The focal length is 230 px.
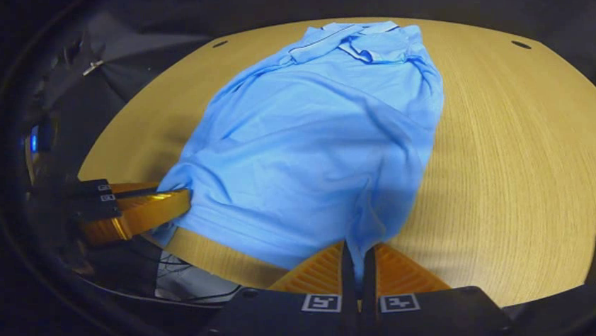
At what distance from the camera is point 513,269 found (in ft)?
0.317

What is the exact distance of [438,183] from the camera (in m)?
0.167

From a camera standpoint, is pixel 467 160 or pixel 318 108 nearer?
pixel 467 160

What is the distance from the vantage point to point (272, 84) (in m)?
0.328

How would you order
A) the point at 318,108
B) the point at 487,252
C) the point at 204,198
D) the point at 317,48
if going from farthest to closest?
the point at 317,48, the point at 318,108, the point at 204,198, the point at 487,252

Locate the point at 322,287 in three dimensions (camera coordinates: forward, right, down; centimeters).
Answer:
(9.1, 0.8, 6.2)

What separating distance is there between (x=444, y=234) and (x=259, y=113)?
25.9 cm

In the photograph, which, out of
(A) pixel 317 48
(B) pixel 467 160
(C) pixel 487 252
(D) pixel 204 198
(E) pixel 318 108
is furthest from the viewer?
(A) pixel 317 48

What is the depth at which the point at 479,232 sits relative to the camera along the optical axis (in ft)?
0.420

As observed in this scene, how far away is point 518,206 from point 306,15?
80.4cm

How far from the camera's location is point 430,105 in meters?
0.220

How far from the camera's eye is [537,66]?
0.218 m

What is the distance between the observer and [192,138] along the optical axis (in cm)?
29.1

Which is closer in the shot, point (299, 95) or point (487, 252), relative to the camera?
point (487, 252)

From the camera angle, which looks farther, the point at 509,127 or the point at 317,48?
the point at 317,48

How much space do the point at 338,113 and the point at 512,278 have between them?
258 millimetres

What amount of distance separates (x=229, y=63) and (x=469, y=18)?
0.708 m

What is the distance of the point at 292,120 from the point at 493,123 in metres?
0.242

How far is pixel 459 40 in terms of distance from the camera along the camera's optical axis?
0.334 meters

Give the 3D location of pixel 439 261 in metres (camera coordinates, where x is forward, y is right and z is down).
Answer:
(0.129, 0.099, 0.082)

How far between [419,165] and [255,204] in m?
0.153

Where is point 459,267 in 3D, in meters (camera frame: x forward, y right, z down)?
(0.120, 0.111, 0.088)

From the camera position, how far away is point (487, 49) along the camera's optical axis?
28.9 centimetres
